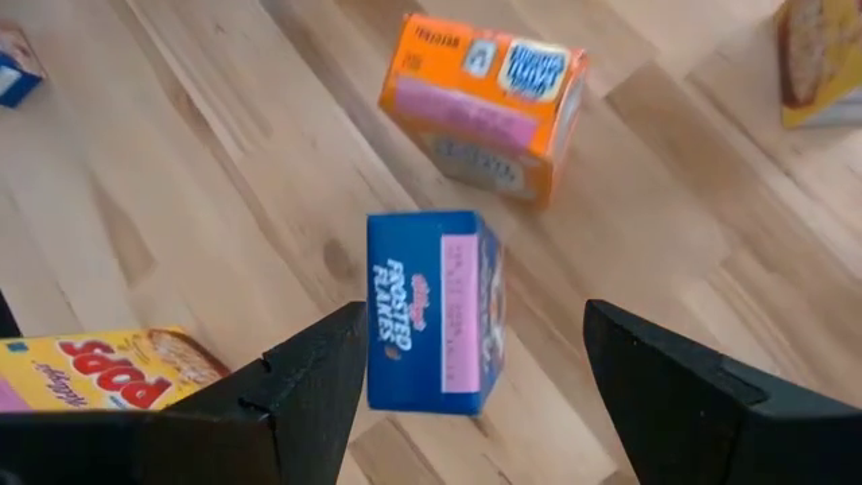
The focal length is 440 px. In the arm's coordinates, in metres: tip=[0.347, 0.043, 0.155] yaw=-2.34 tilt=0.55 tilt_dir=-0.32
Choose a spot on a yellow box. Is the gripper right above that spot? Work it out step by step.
Yellow box: at (94, 371)
Where the gripper would land: (527, 307)
Gap right in the picture ≈ -0.222 m
Gap up in the picture ≈ -0.034 m
Picture right, in the arm's axes = (cos(yaw), sin(yaw)) = (cos(-2.34), sin(-2.34)) = (-0.696, -0.718)
Picture up, in the arm's axes = (-sin(yaw), cos(yaw)) = (0.718, -0.696)
Move = gap right · picture right + gap up · picture up = -0.222 · (-0.696, -0.718) + (-0.034) · (0.718, -0.696) = (0.130, 0.183) m
Target = tip + move = (0.347, 0.043) + (0.130, 0.183) = (0.477, 0.226) m
Distance to move = √(0.130² + 0.183²) = 0.224 m
Lined up (within 0.02 m)? 0.224 ≥ 0.02, so no
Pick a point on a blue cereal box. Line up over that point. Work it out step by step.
Blue cereal box: at (433, 309)
Where the gripper would land: (527, 307)
Gap right in the picture ≈ -0.025 m
Gap up in the picture ≈ 0.001 m
Picture right, in the arm's axes = (cos(yaw), sin(yaw)) = (cos(-2.34), sin(-2.34)) = (-0.696, -0.718)
Picture up, in the arm's axes = (-sin(yaw), cos(yaw)) = (0.718, -0.696)
Move = gap right · picture right + gap up · picture up = -0.025 · (-0.696, -0.718) + 0.001 · (0.718, -0.696) = (0.018, 0.017) m
Target = tip + move = (0.347, 0.043) + (0.018, 0.017) = (0.365, 0.060) m
Distance to move = √(0.018² + 0.017²) = 0.025 m
Already lined up (within 0.02 m)? 0.025 ≥ 0.02, so no
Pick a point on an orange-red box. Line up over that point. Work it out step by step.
Orange-red box: at (482, 109)
Where the gripper would land: (527, 307)
Gap right in the picture ≈ -0.006 m
Gap up in the picture ≈ 0.072 m
Picture right, in the arm's axes = (cos(yaw), sin(yaw)) = (cos(-2.34), sin(-2.34)) = (-0.696, -0.718)
Picture up, in the arm's axes = (-sin(yaw), cos(yaw)) = (0.718, -0.696)
Move = gap right · picture right + gap up · picture up = -0.006 · (-0.696, -0.718) + 0.072 · (0.718, -0.696) = (0.056, -0.046) m
Target = tip + move = (0.347, 0.043) + (0.056, -0.046) = (0.403, -0.003) m
Distance to move = √(0.056² + (-0.046)²) = 0.072 m
Already lined up (within 0.02 m)? 0.072 ≥ 0.02, so no
